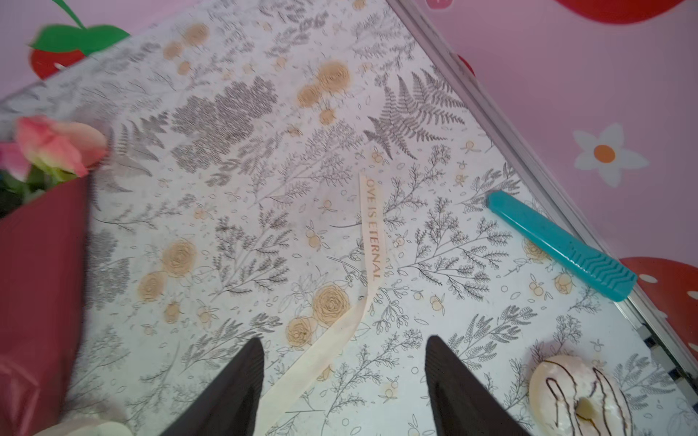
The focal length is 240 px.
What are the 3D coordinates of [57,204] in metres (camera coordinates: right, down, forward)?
(-0.323, -0.007, 0.275)

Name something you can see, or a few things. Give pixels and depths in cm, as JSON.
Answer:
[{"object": "white iced doughnut", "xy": [578, 396], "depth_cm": 19.5}]

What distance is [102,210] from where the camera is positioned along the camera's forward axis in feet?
1.000

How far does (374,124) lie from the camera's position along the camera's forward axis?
0.303 m

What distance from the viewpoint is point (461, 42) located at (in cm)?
33.9

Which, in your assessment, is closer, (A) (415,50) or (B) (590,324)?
(B) (590,324)

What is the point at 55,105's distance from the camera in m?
0.351

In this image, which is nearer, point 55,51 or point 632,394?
point 632,394

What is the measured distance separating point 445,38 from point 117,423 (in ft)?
1.945

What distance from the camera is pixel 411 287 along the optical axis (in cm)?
25.4

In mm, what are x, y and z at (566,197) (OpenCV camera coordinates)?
(257, -15, 283)

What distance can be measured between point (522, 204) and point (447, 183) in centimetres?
7.6

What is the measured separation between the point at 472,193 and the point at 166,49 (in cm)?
46.0

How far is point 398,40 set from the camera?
1.082ft

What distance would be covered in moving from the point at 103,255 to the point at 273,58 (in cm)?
31.4

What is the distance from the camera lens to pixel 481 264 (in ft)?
0.833

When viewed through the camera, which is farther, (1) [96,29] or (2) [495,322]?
(1) [96,29]

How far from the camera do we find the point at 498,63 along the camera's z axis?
0.301 m
